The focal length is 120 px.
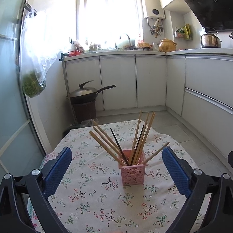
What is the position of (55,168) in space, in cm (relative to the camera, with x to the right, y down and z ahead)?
(-4.9, 4.2, 7.7)

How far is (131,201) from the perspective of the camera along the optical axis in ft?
0.88

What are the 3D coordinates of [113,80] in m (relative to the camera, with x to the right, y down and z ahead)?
(-0.027, -0.406, 1.274)

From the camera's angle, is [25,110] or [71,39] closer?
[25,110]

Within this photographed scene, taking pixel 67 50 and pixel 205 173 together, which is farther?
pixel 67 50

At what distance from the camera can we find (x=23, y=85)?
0.30 metres

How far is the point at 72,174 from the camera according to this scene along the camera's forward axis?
0.37 m

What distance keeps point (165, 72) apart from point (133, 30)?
3.160ft

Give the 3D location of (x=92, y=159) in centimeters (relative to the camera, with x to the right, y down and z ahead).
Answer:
(-9.6, 17.3, 44.4)

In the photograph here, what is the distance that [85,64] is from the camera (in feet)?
3.82

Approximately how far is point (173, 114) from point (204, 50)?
888 mm

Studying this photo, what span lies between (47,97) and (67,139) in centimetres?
41.3

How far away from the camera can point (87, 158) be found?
44.7cm

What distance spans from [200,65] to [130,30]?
1380 millimetres

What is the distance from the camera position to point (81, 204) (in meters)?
0.26

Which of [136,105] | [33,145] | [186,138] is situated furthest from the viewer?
[136,105]

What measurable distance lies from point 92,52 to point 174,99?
1.30 meters

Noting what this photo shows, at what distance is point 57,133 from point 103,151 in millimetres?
624

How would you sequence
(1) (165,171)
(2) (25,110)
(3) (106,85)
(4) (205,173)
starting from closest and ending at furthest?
1. (1) (165,171)
2. (2) (25,110)
3. (4) (205,173)
4. (3) (106,85)

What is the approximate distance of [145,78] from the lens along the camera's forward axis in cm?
129.5

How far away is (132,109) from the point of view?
4.775ft

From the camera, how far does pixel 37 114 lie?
47.5cm
